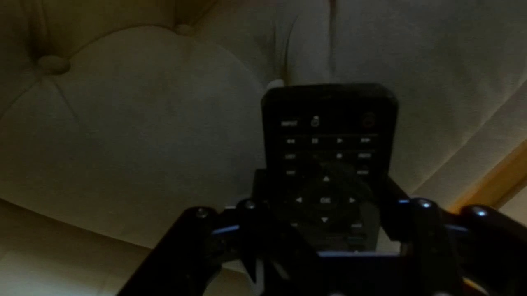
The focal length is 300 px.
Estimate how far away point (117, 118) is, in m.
0.192
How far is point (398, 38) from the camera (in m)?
0.165
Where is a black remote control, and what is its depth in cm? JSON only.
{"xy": [330, 120], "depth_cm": 13.3}
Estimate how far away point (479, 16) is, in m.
0.150
